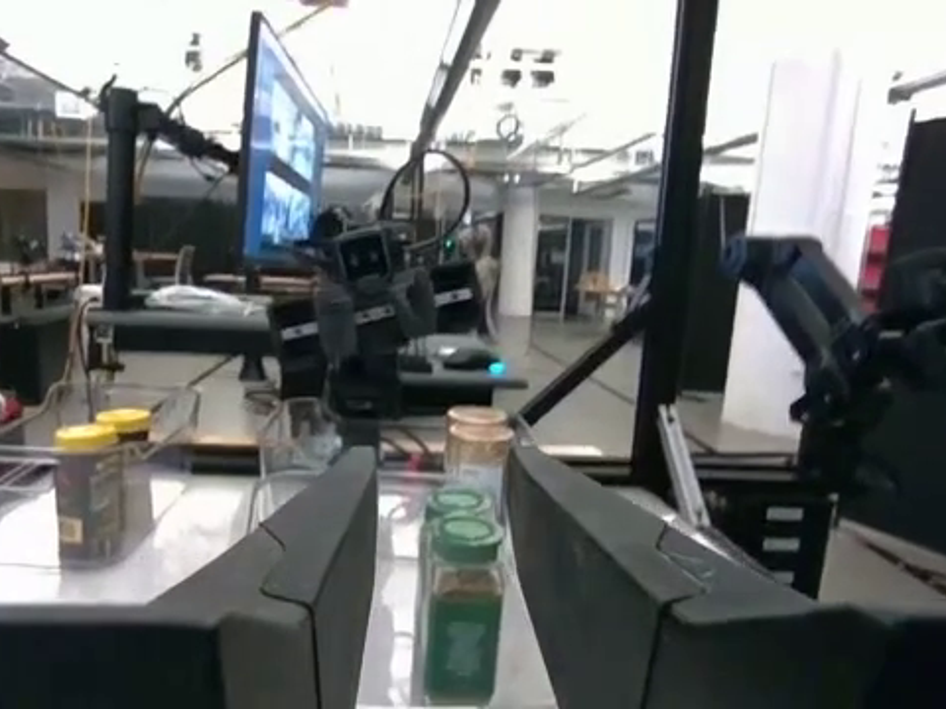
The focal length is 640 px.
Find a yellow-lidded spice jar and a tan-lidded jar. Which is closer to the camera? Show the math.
Yellow-lidded spice jar: pixel (89, 461), depth ≈ 52.7 cm
Tan-lidded jar: pixel (487, 416), depth ≈ 62.3 cm
Depths: 52.7 < 62.3
Closer to the camera: yellow-lidded spice jar
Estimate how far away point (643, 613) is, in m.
0.061
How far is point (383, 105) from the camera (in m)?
4.426
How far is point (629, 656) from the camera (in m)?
0.064
